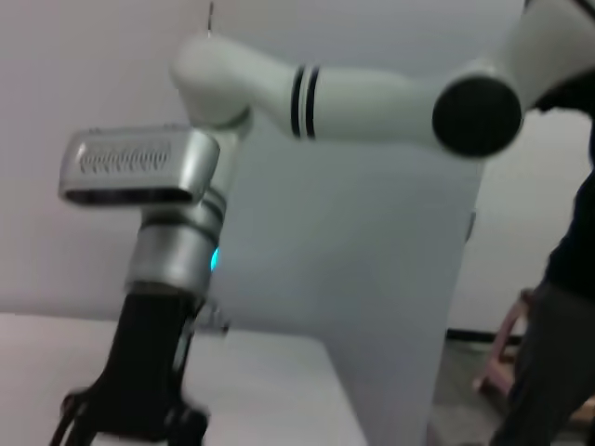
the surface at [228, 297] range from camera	80.2 cm.
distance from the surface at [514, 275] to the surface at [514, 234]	19.4 cm.
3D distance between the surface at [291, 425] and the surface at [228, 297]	25.1 cm.
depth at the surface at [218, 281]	79.1 cm.
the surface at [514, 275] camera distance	250.1 cm.
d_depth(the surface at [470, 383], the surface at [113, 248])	153.2 cm.
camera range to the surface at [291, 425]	59.3 cm.
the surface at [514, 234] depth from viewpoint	243.5 cm.
